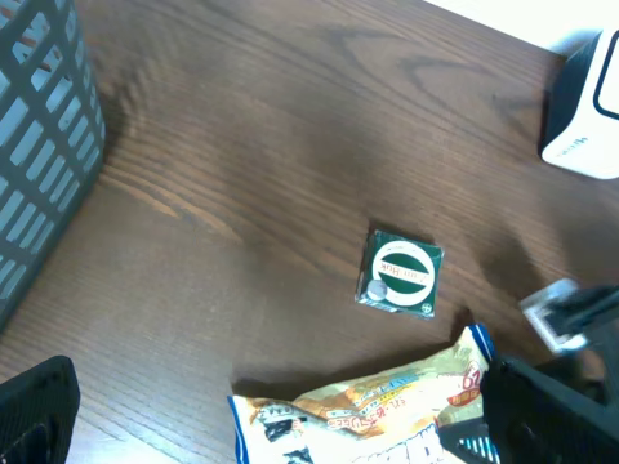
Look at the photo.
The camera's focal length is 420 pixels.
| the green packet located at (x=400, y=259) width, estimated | 0.06 m |
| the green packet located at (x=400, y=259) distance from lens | 0.36 m |
